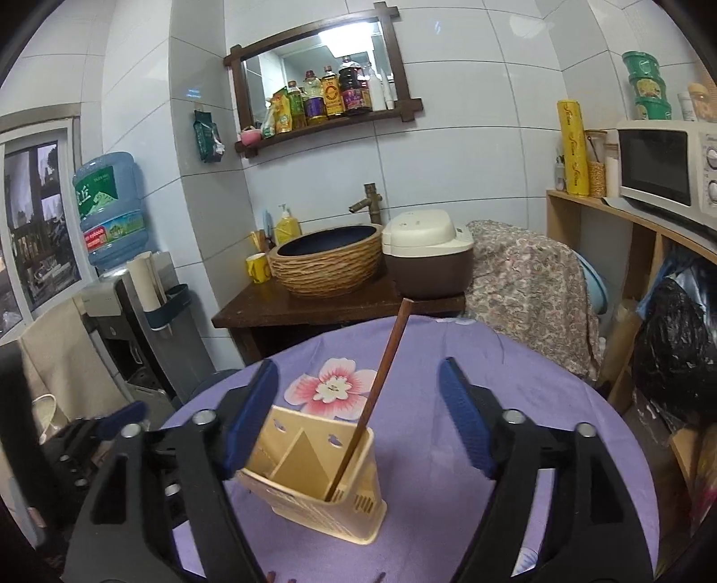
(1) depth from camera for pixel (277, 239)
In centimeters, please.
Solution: approximately 109 cm
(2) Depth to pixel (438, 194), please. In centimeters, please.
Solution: approximately 100 cm
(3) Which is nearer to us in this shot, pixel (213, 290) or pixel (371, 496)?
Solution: pixel (371, 496)
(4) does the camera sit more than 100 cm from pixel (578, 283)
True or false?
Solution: false
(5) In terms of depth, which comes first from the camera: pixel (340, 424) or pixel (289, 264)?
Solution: pixel (340, 424)
